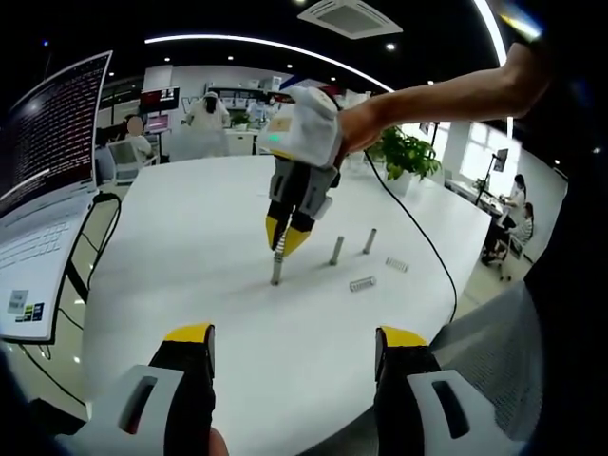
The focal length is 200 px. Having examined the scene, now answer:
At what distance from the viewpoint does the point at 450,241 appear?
54.7 centimetres

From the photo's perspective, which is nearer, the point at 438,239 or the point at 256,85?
the point at 438,239

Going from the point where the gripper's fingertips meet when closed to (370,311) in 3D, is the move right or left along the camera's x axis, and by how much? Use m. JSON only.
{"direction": "right", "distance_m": 0.108}

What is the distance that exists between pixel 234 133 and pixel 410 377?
3.155m

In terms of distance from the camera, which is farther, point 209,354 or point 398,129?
point 398,129

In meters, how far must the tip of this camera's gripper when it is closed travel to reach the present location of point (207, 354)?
0.062

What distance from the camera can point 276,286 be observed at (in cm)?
30.8

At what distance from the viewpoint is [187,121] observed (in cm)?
193.2

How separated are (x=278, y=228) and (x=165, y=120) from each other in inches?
131.68

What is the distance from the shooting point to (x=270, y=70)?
4.289 metres

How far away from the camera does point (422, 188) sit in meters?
1.181

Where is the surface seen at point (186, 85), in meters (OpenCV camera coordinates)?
(-2.942, -3.980, 3.518)

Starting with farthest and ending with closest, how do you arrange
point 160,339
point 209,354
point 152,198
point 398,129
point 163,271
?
point 398,129 > point 152,198 > point 163,271 > point 160,339 > point 209,354

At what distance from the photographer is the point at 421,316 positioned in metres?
0.280

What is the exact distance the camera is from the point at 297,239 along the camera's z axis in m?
0.252

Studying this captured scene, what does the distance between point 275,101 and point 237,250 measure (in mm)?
5900

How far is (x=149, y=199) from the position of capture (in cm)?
49.7

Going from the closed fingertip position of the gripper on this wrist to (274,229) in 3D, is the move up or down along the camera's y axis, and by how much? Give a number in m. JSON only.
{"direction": "up", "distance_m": 0.068}

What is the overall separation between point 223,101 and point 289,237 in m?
5.739

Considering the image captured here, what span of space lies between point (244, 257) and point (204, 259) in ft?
0.242

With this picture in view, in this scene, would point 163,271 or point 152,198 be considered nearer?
point 163,271

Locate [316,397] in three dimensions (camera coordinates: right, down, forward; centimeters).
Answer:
(2.0, 17.7, 16.9)

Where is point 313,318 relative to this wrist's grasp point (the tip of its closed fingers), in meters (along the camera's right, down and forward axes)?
(0.016, 0.057, 0.150)

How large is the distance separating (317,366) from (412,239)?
453 millimetres

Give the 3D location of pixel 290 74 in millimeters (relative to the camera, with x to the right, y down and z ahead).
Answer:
(-258, -4849, 4570)

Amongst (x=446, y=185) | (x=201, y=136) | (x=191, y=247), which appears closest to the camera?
(x=191, y=247)

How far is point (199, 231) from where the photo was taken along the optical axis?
0.398 m
